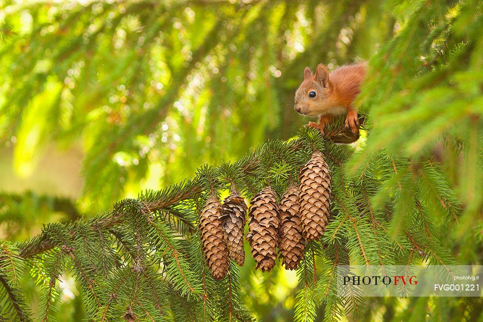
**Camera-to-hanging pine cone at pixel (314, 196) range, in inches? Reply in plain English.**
The hanging pine cone at pixel (314, 196) is at a depth of 35.1 inches.

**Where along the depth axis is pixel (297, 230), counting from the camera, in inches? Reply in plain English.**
The distance between the lens and pixel (297, 230) is 35.5 inches.

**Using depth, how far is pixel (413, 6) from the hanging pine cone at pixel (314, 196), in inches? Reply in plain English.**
The distance separating pixel (413, 6) and the hanging pine cone at pixel (314, 196) is roughly 10.5 inches.

